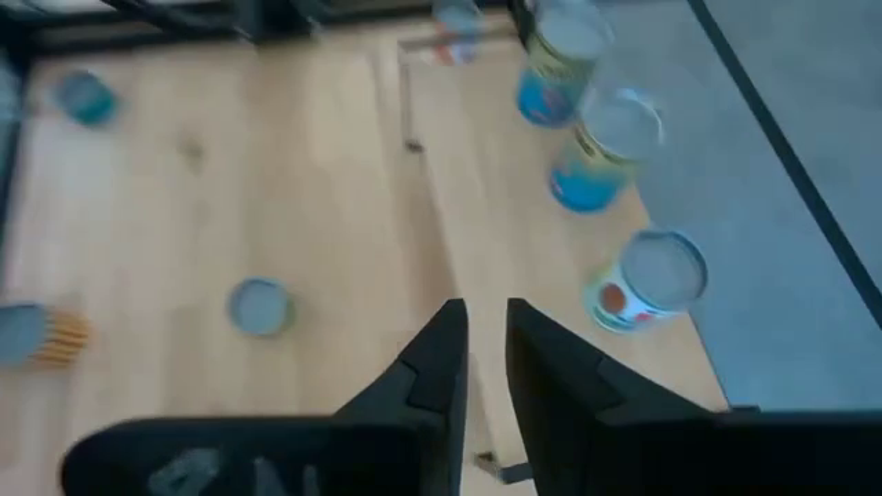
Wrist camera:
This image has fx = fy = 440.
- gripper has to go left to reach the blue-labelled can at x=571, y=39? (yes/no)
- No
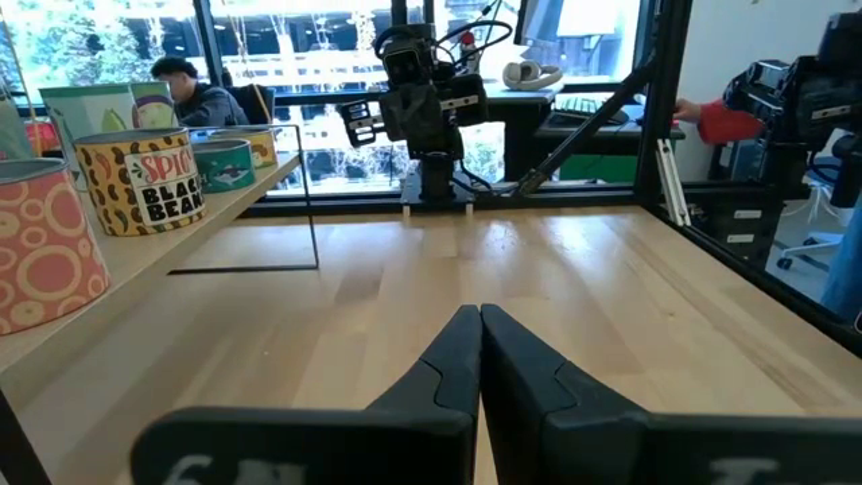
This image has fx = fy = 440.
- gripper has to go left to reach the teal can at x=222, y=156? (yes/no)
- Yes
